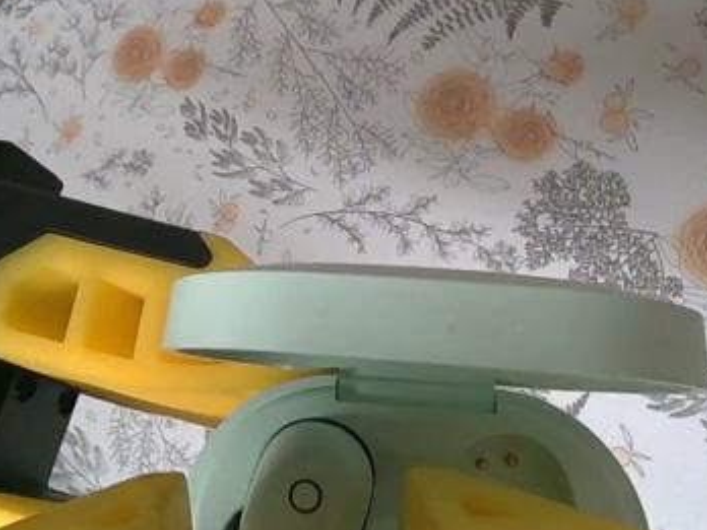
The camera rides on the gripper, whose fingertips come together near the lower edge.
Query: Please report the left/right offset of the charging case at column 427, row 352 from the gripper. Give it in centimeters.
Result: 1.3 cm right
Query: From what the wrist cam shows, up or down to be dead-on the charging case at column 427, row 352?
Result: up
